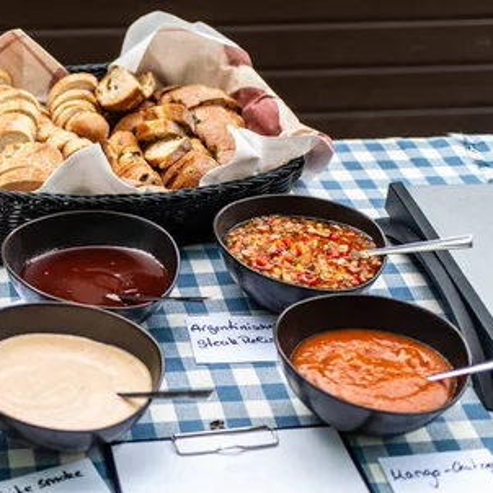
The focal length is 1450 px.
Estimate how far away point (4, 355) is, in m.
1.281
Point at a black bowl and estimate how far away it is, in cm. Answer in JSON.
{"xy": [64, 325], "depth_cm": 130.4}
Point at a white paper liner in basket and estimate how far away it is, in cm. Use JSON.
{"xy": [168, 67], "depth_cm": 169.8}
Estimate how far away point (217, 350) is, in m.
1.392
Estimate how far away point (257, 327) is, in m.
1.425
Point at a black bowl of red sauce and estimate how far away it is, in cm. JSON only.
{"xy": [369, 361], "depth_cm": 130.4}
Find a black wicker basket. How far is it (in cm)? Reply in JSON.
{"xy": [154, 208], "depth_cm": 147.0}
